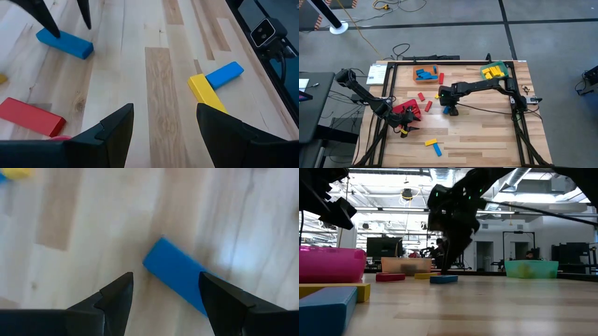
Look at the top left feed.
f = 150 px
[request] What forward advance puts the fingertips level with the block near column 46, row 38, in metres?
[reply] Roughly 0.160 m
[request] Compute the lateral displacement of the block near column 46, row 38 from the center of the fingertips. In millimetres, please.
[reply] 182 mm left
